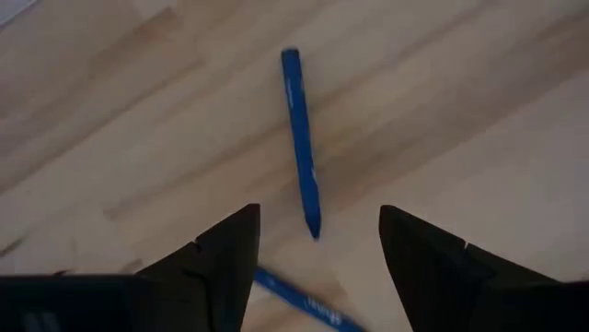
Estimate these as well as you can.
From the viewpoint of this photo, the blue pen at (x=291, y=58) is 128 mm away.
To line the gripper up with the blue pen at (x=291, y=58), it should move 12 mm left and 56 mm up.
